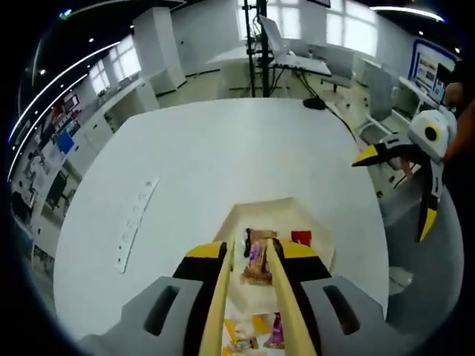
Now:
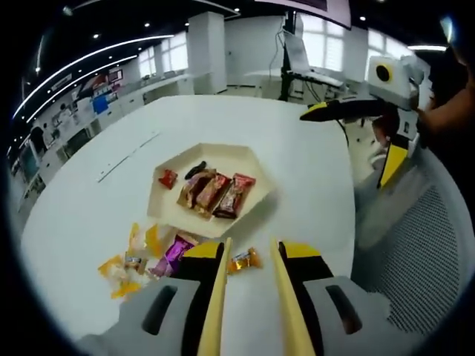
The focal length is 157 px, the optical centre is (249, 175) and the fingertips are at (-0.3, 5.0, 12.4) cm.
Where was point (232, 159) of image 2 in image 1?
[274, 212]
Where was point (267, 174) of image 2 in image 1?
[319, 223]
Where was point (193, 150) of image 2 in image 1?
[229, 216]
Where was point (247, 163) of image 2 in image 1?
[292, 213]
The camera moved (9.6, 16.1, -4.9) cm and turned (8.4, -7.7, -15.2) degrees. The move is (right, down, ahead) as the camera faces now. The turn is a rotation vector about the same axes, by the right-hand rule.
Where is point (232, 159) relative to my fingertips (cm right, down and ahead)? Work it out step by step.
Match in image 1: (274, 212)
Lens distortion: small
With the camera's turn undone = (274, 212) rotated by (-8.4, 7.7, 15.2) degrees = (283, 247)
Disparity in y = 247 - 159 = 88 px
Pixels from centre = 247 - 175 = 72 px
Depth = (focal length · move down - pixels from centre · move ahead) / disparity = (157 · 16.1 - 72 · (-4.9)) / 88 = (2527.7 - (-352.8)) / 88 = 2880.5 / 88 = 32.7 cm
Right of the camera = (x - centre x) · depth / focal length = (232 - 249) · 32.7 / 157 = -3.5 cm
Down from the camera = (y - centre y) · depth / focal length = (159 - 175) · 32.7 / 157 = -3.3 cm
From the fingertips = (right, down, depth) - fingertips = (-3.5, -3.3, 32.7) - (-0.3, 5.0, 12.4) = (-3.2, -8.3, 20.3) cm
Between the fingers? no
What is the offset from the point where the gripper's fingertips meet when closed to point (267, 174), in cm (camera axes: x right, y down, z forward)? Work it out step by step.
Match in image 1: (319, 223)
Lens distortion: too large to triangulate
Depth ≈ 25.0 cm
Right of the camera = (x - centre x) · depth / focal length = (267 - 249) · 25.0 / 157 = 2.9 cm
Down from the camera = (y - centre y) · depth / focal length = (174 - 175) · 25.0 / 157 = -0.2 cm
From the fingertips = (right, down, depth) - fingertips = (2.9, -0.2, 25.0) - (-0.3, 5.0, 12.4) = (3.2, -5.2, 12.6) cm
Between the fingers? no
